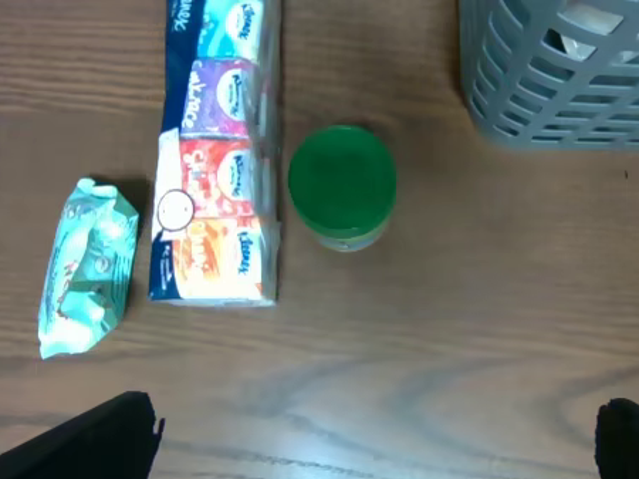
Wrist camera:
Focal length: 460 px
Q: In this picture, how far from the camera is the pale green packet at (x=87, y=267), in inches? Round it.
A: I'd estimate 12 inches.
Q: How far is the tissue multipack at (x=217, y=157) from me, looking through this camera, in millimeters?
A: 301 millimeters.
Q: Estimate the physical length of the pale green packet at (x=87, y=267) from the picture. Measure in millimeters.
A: Probably 119 millimeters.
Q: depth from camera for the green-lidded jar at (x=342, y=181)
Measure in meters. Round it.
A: Its depth is about 0.28 meters.
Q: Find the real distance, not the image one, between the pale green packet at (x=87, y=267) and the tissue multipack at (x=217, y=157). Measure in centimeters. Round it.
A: Approximately 12 centimeters.
